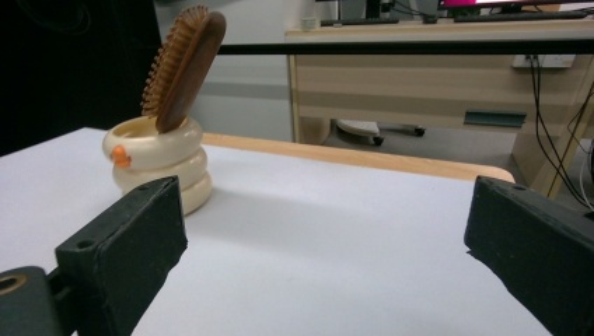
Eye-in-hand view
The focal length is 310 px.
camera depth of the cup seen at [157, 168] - 31.5 cm
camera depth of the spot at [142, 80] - 146.7 cm
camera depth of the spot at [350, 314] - 22.9 cm
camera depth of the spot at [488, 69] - 118.9 cm
